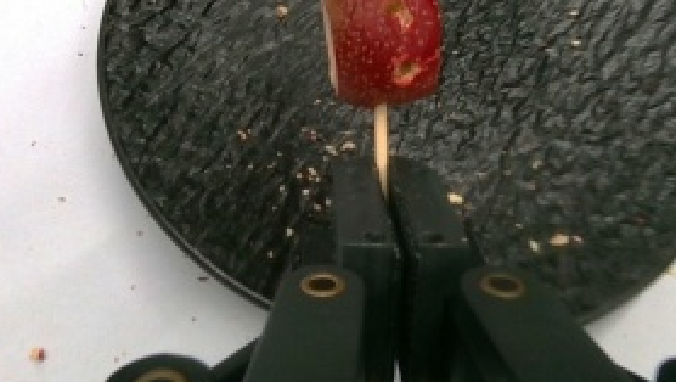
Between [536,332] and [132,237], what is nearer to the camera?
[536,332]

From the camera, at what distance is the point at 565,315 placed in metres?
0.066

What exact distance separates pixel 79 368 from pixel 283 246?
68 millimetres

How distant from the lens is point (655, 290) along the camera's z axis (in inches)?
6.77

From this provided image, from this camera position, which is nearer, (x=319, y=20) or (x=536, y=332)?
(x=536, y=332)

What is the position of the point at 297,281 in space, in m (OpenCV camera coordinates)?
(-0.006, 0.012, 0.073)

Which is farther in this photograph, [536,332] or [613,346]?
[613,346]

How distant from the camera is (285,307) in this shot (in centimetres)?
6.8

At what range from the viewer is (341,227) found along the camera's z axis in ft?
0.274

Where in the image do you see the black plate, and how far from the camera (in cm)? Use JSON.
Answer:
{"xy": [589, 98], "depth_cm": 18.4}

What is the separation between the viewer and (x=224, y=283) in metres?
0.139

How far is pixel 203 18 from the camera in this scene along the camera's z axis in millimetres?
181

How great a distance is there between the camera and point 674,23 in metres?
0.189

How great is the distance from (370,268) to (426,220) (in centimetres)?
1.3

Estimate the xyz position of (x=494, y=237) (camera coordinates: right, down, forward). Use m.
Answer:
(0.047, 0.014, 0.160)

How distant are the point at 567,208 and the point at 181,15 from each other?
0.142 metres

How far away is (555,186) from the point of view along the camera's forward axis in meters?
0.169

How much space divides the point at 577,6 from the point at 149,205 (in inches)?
6.70

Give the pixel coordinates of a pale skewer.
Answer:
(378, 139)
